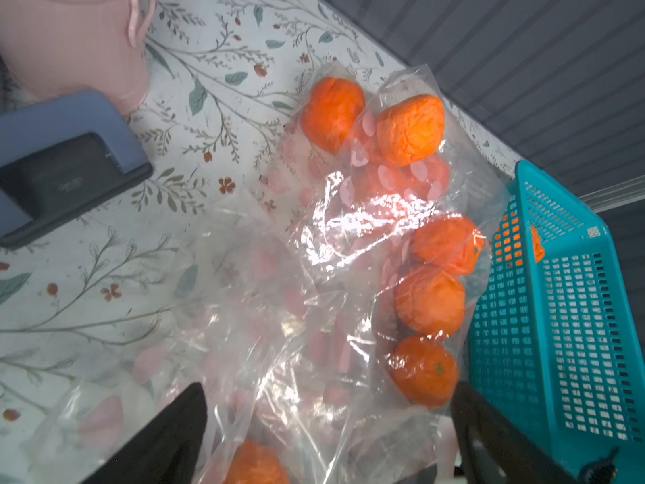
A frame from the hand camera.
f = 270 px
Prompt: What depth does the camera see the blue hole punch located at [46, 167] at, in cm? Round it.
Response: 19 cm.

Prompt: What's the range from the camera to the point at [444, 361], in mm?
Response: 267 mm.

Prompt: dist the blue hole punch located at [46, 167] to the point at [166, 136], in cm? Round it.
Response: 9 cm.

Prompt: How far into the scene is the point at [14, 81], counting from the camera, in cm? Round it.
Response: 21 cm.

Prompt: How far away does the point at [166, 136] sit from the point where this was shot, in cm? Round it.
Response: 25 cm.

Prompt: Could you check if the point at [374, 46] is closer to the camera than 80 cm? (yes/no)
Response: Yes.

